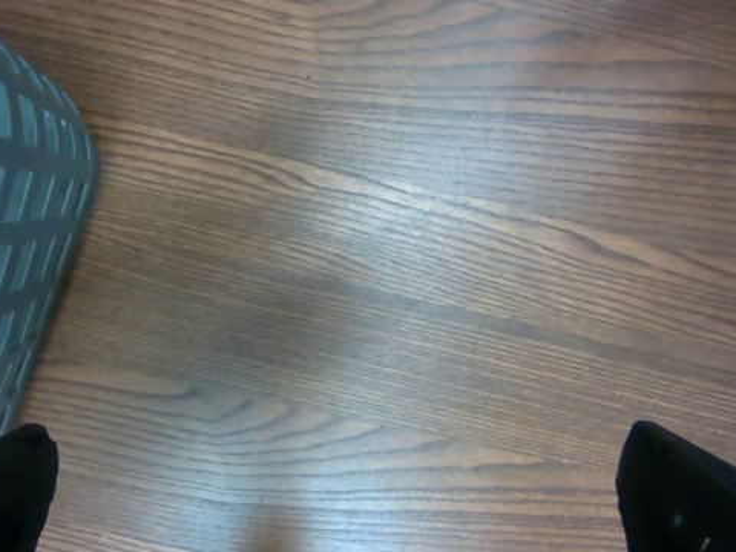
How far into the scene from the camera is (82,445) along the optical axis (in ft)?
1.075

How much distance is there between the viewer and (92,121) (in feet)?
0.993

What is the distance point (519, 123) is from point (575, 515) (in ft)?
0.918

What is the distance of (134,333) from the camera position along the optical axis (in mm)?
322

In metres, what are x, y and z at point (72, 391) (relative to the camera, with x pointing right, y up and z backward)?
(-0.202, -0.080, -0.322)

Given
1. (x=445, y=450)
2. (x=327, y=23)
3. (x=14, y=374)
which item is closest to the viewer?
(x=14, y=374)

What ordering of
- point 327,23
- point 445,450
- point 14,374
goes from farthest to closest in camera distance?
1. point 445,450
2. point 327,23
3. point 14,374

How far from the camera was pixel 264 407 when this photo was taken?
0.338 metres

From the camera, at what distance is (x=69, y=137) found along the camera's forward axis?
0.234 meters

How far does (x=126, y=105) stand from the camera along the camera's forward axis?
0.304 metres

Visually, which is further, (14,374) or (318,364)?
(318,364)

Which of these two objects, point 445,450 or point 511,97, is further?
point 445,450

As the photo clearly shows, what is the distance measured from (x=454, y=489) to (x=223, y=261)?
0.228 metres

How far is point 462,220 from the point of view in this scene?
1.103ft

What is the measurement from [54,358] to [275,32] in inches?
10.24

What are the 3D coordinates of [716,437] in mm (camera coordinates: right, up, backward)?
(246, -115, -375)

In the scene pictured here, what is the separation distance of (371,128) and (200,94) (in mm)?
112

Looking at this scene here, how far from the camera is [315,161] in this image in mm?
321

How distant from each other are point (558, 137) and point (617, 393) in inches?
7.13

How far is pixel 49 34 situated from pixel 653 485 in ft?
1.225

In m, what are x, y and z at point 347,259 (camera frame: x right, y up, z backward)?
(-0.014, 0.011, -0.331)

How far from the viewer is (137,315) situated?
12.63 inches

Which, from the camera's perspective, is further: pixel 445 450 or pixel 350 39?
pixel 445 450
